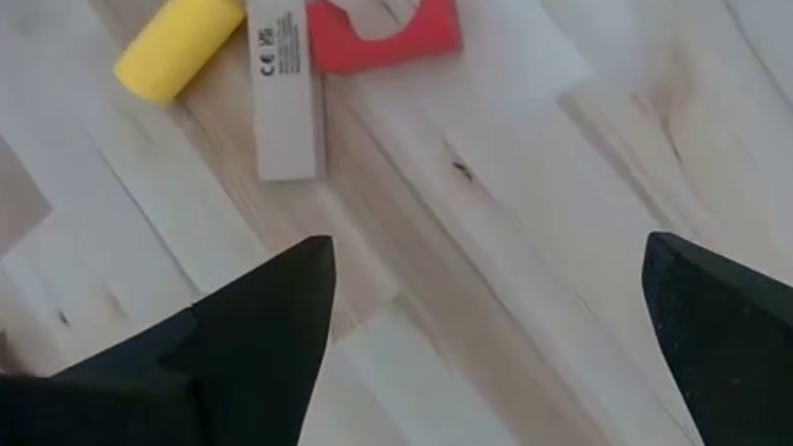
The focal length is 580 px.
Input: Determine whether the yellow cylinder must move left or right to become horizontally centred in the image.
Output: Right
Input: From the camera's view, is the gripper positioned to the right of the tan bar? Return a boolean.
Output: True
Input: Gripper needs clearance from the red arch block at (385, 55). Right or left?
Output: Right
